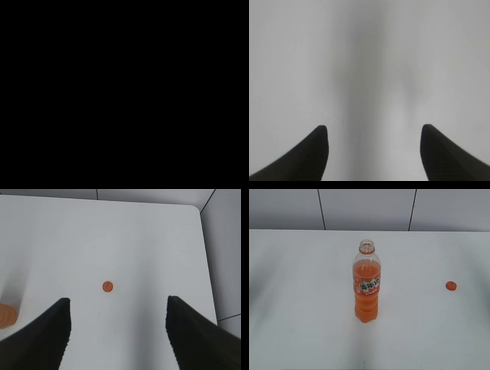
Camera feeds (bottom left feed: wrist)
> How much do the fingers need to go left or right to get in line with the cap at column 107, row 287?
0.028 m to the left, more or less.
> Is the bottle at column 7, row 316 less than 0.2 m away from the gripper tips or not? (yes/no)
No.
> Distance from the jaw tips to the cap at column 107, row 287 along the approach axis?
I'd say 0.365 m.
